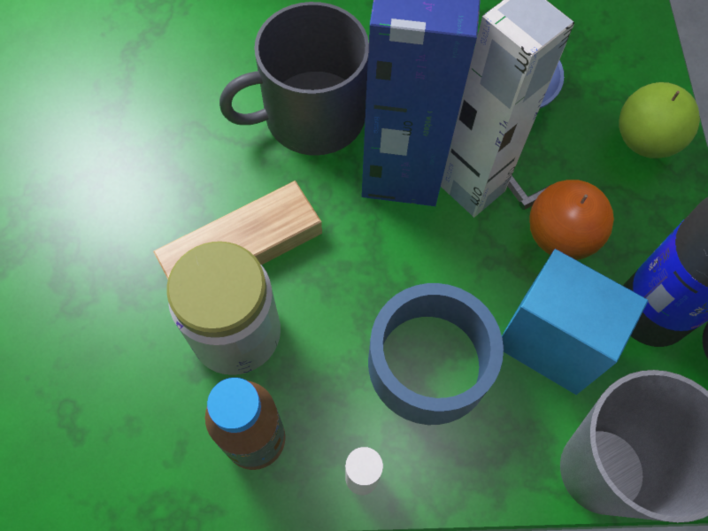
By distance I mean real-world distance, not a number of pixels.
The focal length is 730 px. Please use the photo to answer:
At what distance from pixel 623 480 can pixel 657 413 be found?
69 mm

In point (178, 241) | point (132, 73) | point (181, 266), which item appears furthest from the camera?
point (132, 73)

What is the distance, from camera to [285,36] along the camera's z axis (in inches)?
23.97

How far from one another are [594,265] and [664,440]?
156 millimetres

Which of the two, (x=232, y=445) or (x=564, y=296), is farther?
(x=564, y=296)

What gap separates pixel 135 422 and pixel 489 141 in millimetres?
328

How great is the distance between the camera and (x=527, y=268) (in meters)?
0.592

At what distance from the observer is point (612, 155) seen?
2.085ft

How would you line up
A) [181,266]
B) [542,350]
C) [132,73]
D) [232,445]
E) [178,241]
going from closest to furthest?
[232,445]
[181,266]
[542,350]
[178,241]
[132,73]

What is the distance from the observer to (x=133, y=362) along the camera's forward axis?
0.556 meters

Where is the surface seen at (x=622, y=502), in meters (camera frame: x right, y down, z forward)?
(0.153, 0.135, 0.416)

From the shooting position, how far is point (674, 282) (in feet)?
1.586

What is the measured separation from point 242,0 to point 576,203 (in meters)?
0.374

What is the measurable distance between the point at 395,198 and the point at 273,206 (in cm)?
10.2

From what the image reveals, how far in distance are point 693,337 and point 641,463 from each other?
11.2 cm

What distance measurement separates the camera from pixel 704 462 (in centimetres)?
45.2

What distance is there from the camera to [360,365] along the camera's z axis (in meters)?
0.558

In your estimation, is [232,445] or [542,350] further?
[542,350]

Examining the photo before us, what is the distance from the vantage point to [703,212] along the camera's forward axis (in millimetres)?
448

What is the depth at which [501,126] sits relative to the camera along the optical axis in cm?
49.2

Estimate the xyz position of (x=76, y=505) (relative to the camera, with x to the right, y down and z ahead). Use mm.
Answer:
(-195, 169, 514)

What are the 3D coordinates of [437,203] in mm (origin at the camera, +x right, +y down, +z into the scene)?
(70, -52, 614)

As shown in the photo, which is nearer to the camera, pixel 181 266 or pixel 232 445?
pixel 232 445
